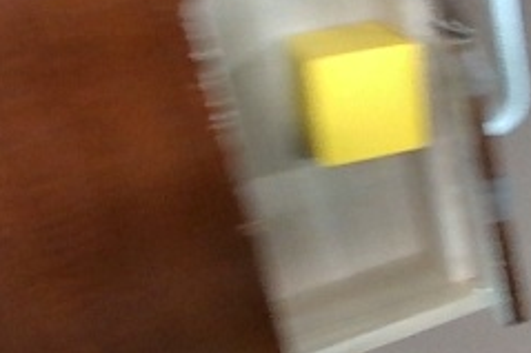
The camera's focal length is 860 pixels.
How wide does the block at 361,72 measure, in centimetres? 5.6 cm
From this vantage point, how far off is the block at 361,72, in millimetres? 373 mm
